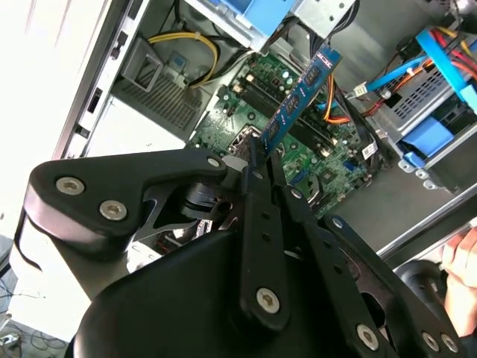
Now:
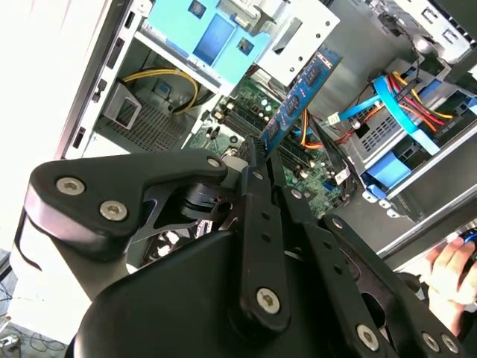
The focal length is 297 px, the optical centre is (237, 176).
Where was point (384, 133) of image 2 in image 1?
[422, 98]
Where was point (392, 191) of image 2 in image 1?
[431, 159]
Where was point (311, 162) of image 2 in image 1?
[333, 139]
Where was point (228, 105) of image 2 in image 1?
[247, 77]
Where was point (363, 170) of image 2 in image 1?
[399, 138]
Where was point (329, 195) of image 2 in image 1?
[349, 175]
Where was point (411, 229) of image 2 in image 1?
[448, 203]
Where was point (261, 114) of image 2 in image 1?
[282, 87]
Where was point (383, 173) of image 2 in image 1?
[422, 139]
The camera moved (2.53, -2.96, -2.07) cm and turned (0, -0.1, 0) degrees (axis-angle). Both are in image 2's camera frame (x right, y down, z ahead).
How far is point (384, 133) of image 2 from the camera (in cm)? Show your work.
Same point in image 1: (422, 98)
Lens distortion: small
Corrected for the turn = (422, 98) rotated by (0, 0.1, 0) degrees = (423, 98)
Shift in x = 423 - 384 = 39 px
Pixels from centre = 423 - 237 = 186 px
Depth = (focal length × move right - pixels from centre × move ahead) / shift = (297 × 2.53 - 186 × (-2.07)) / 39 = (751.41 - (-385.02)) / 39 = 1136.43 / 39 = 29.1 cm
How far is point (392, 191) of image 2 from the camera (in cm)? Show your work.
Same point in image 1: (431, 159)
Lens distortion: small
Corrected for the turn = (431, 159) rotated by (0, 0.1, 0) degrees = (432, 159)
Shift in x = 432 - 392 = 40 px
Pixels from centre = 432 - 237 = 195 px
Depth = (focal length × move right - pixels from centre × move ahead) / shift = (297 × 2.53 - 195 × (-2.07)) / 40 = (751.41 - (-403.65)) / 40 = 1155.06 / 40 = 28.9 cm
